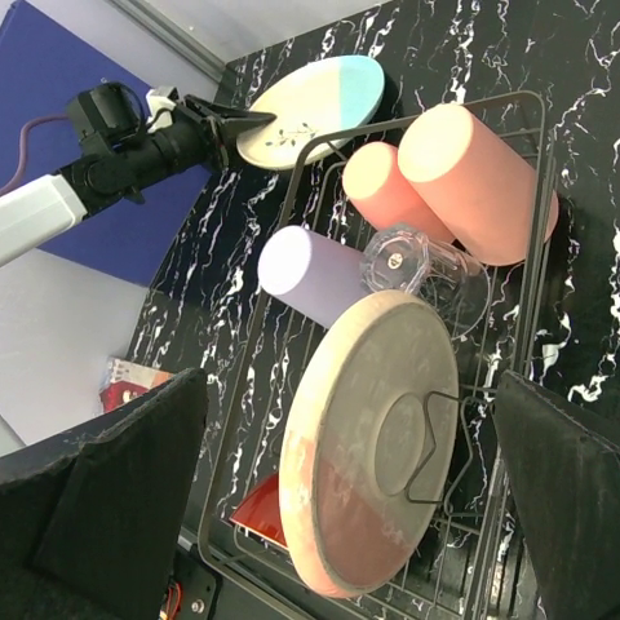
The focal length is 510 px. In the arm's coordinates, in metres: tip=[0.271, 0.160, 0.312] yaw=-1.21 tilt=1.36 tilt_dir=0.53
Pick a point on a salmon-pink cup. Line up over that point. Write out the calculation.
Salmon-pink cup: at (477, 184)
Where the gripper would land: (601, 475)
Offset right in the image: about -0.013 m
Offset up in the image: about 0.182 m
Image right, in the arm's axes = (cos(yaw), sin(yaw)) = (cos(-1.21), sin(-1.21)) = (0.353, -0.936)
Image up, in the arm's axes = (-sin(yaw), cos(yaw)) = (0.936, 0.353)
Move = offset right * image right + offset up * image up = -0.013 * (0.353, -0.936) + 0.182 * (0.936, 0.353) = (0.166, 0.076) m
Goal = tip + move = (0.271, 0.160) + (0.166, 0.076) = (0.437, 0.236) m
Distance to move = sqrt(0.166^2 + 0.076^2) = 0.183 m
Lined up before the move (within 0.02 m)? 0.183 >= 0.02, so no
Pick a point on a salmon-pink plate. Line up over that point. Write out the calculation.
Salmon-pink plate: at (359, 439)
Where the gripper would land: (601, 475)
Offset right in the image: about -0.093 m
Offset up in the image: about 0.013 m
Image right, in the arm's axes = (cos(yaw), sin(yaw)) = (cos(-1.21), sin(-1.21)) = (0.353, -0.936)
Image up, in the arm's axes = (-sin(yaw), cos(yaw)) = (0.936, 0.353)
Move = offset right * image right + offset up * image up = -0.093 * (0.353, -0.936) + 0.013 * (0.936, 0.353) = (-0.021, 0.092) m
Goal = tip + move = (0.271, 0.160) + (-0.021, 0.092) = (0.250, 0.252) m
Distance to move = sqrt((-0.021)^2 + 0.092^2) = 0.094 m
Lined up before the move (within 0.02 m)? 0.094 >= 0.02, so no
